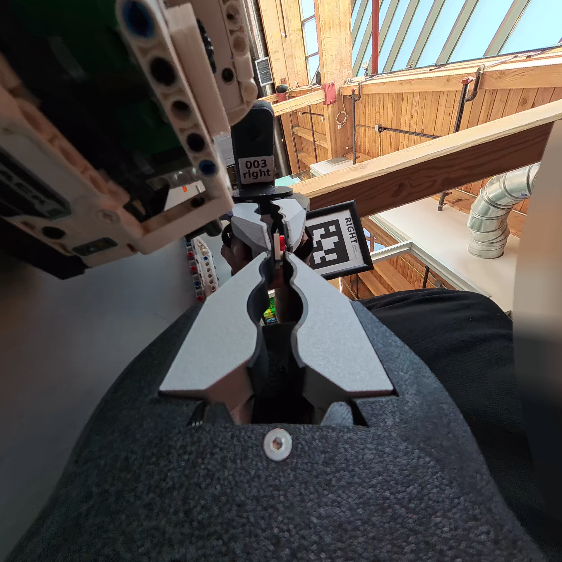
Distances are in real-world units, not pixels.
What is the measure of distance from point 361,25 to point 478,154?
597.2 cm

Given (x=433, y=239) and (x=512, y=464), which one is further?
(x=433, y=239)

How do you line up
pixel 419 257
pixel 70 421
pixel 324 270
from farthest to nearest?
pixel 419 257 → pixel 324 270 → pixel 70 421

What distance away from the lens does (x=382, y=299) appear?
387mm

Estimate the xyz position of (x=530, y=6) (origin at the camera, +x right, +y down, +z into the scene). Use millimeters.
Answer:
(2754, -3022, 2599)

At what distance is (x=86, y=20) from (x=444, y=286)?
3.93 metres

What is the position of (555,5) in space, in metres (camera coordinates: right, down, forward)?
(2.793, -2.799, 2.397)

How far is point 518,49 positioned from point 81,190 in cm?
469.2

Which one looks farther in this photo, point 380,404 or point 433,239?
point 433,239

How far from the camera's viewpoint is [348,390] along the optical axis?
0.06 m

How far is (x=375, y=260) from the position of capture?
2.69 m

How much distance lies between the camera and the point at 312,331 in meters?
0.08

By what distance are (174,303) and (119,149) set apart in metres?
0.13

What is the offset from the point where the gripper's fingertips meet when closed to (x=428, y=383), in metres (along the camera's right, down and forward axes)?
(0.042, 0.043, -0.086)

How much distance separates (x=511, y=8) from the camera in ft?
9.06

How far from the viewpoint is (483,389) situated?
231mm

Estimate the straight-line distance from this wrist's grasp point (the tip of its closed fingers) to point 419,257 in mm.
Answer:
2912

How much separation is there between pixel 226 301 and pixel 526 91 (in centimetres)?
343.2

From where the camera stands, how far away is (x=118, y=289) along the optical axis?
0.405 feet

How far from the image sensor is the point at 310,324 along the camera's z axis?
85 millimetres

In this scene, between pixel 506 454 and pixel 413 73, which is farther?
pixel 413 73

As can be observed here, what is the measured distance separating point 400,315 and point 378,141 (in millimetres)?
5097

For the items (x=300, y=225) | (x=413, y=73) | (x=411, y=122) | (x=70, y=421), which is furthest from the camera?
(x=411, y=122)

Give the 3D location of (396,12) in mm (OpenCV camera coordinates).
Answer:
(2082, -4853, 4261)

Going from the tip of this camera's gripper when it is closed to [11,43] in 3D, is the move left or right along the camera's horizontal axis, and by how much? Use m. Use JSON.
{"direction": "left", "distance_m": 0.053}

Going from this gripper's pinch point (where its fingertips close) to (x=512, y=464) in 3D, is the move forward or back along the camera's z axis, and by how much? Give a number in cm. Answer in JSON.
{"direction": "forward", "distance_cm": 3.7}

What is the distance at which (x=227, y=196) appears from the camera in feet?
0.28
